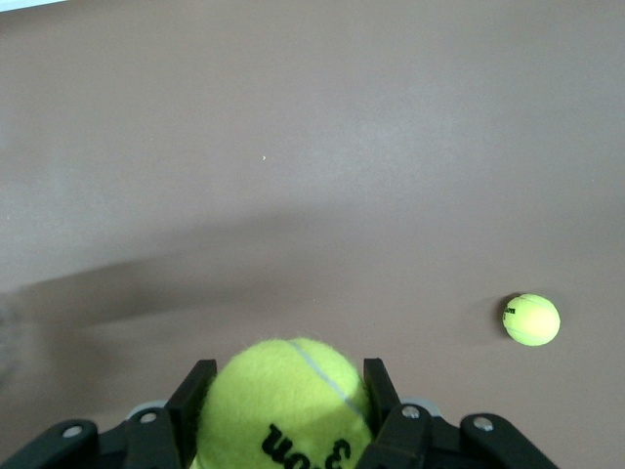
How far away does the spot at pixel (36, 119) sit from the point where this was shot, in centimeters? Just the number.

50.1

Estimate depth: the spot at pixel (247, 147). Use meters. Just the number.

0.510

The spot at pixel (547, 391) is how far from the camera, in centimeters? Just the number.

56.1

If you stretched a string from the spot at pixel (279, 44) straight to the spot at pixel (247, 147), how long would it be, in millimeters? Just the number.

140

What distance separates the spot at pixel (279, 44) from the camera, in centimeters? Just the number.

49.3

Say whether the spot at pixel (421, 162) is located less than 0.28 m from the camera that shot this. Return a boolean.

False

